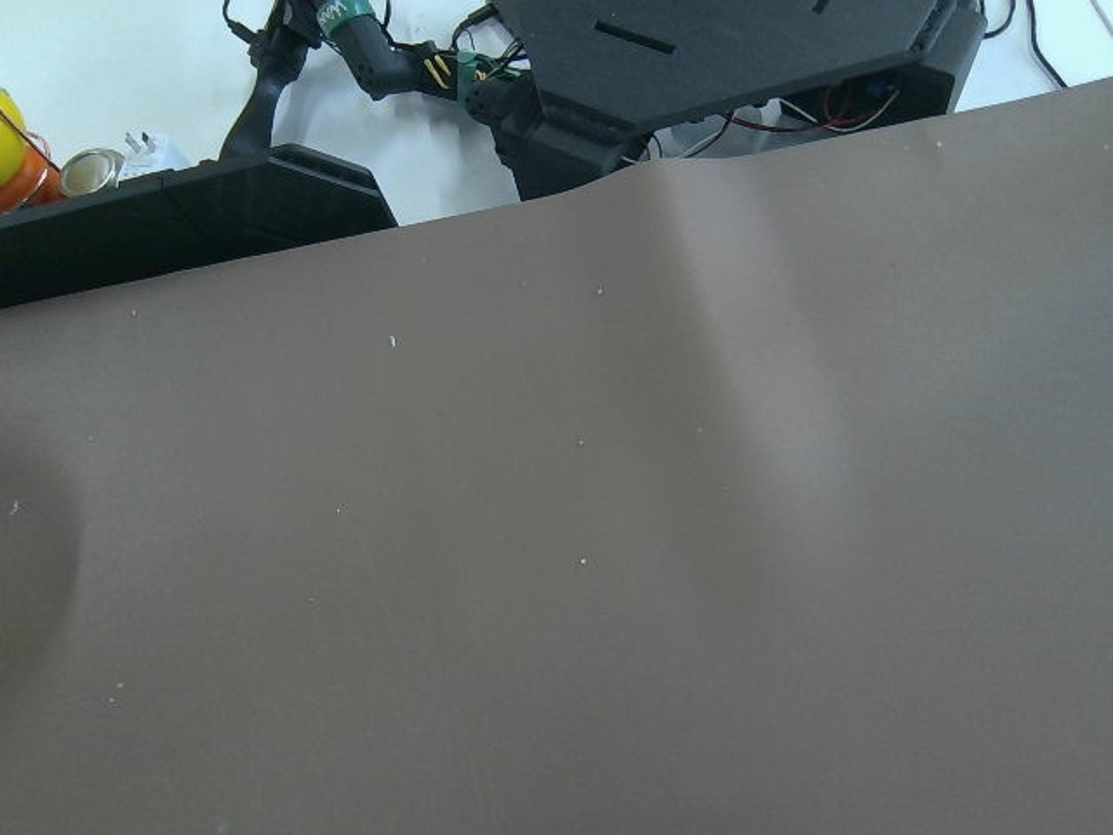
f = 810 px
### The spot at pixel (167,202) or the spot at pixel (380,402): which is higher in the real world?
the spot at pixel (167,202)

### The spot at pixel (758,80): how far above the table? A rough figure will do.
2 centimetres

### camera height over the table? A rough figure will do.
36 centimetres

